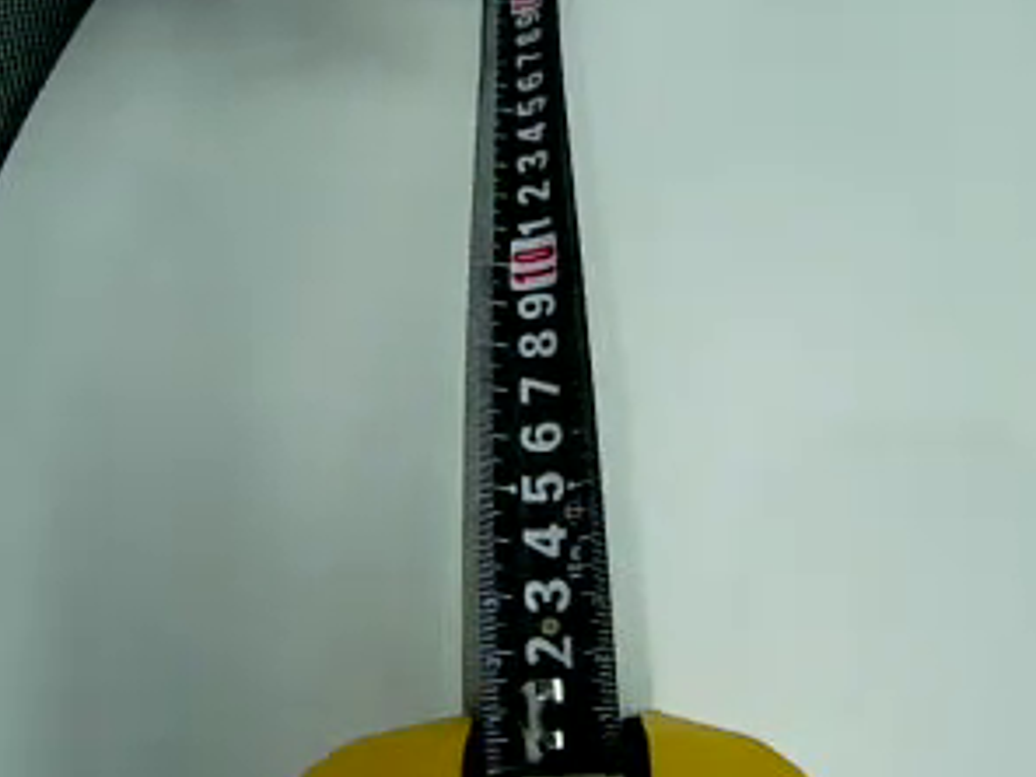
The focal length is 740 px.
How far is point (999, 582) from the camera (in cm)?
13.3
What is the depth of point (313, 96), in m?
0.20
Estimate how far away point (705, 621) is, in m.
0.13
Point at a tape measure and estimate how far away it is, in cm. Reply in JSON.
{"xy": [544, 673], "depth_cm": 11.1}
